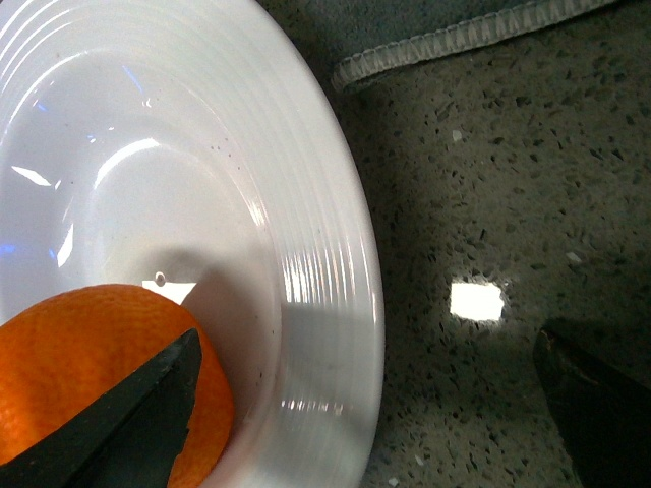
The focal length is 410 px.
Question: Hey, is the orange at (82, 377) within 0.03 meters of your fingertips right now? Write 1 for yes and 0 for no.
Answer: 0

